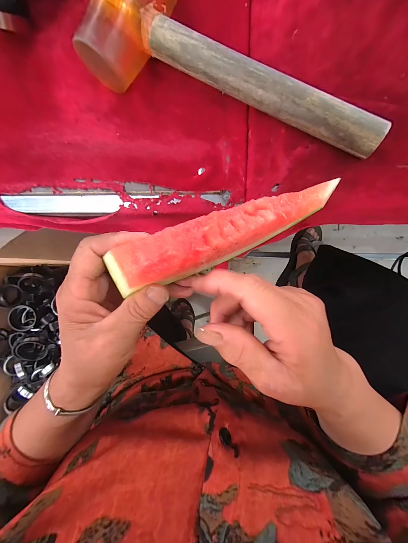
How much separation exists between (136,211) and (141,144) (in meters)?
0.074

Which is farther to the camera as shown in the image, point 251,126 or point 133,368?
point 133,368

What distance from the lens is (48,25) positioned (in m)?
0.248

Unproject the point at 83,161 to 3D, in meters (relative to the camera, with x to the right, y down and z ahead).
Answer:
(-0.133, -0.122, 0.243)

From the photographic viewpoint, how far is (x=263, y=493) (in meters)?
0.166

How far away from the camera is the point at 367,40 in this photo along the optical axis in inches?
8.17

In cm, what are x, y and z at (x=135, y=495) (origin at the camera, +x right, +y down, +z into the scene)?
(-4.8, 15.9, 15.6)

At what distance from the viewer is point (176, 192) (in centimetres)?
22.8

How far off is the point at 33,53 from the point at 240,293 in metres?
0.361

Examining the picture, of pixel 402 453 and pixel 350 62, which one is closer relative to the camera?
pixel 402 453

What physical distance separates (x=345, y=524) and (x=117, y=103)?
42.8 cm

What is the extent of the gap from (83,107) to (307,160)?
24.8cm

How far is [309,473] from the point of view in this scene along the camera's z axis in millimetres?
180

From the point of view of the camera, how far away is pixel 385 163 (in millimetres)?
201

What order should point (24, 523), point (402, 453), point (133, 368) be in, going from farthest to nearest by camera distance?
1. point (133, 368)
2. point (402, 453)
3. point (24, 523)

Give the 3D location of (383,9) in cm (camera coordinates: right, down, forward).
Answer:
(16.7, -24.4, 20.5)

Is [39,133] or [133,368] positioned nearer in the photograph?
[39,133]

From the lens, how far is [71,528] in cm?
14.2

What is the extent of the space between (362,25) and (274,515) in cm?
42.3

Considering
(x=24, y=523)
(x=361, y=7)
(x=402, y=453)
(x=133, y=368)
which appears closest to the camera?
(x=24, y=523)

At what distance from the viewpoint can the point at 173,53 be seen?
0.199 meters

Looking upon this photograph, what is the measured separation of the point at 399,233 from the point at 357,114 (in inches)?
38.57

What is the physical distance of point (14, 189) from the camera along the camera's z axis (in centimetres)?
24.9
